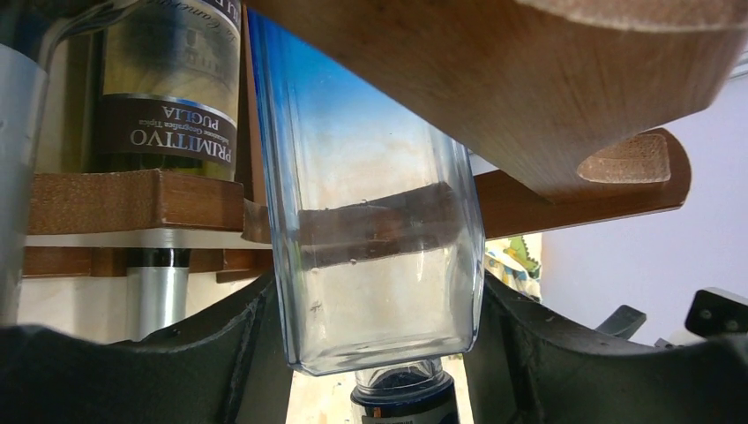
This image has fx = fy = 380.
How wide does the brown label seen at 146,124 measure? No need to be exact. 0.03 m.
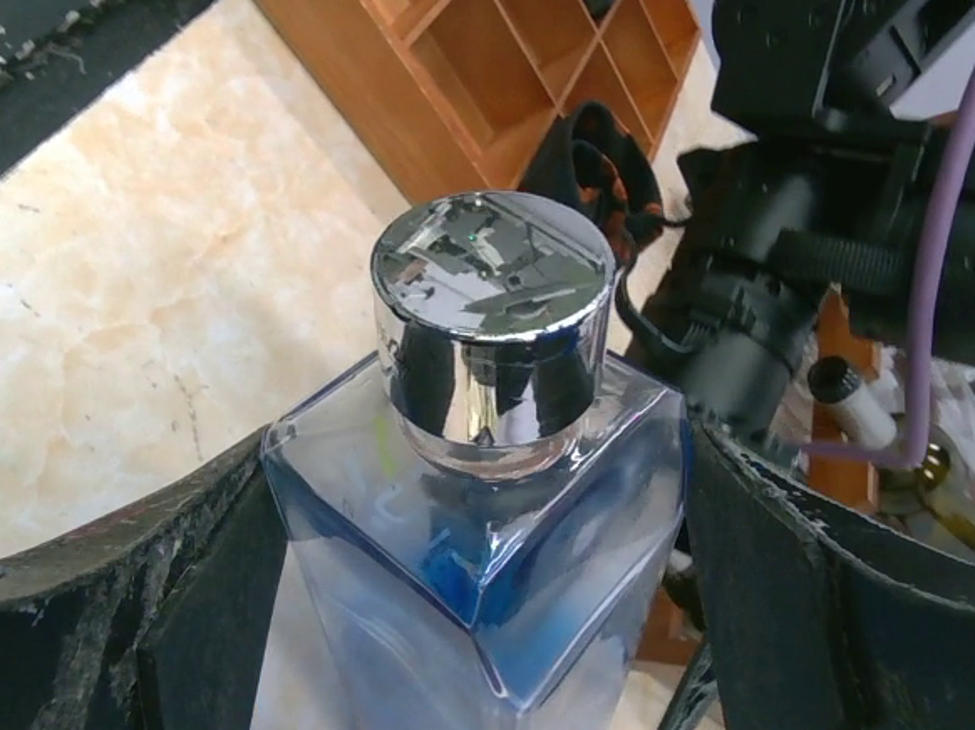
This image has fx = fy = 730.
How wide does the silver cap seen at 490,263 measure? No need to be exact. 0.03 m.
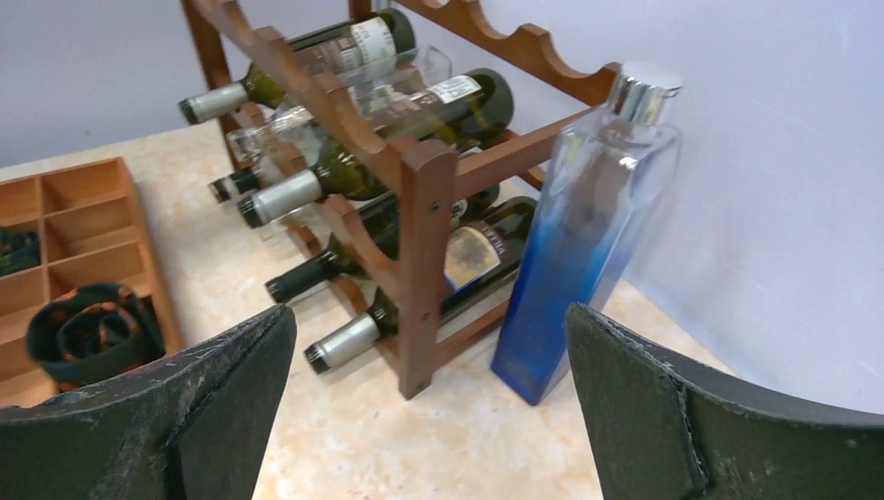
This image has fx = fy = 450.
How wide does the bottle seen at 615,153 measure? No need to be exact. 0.07 m.
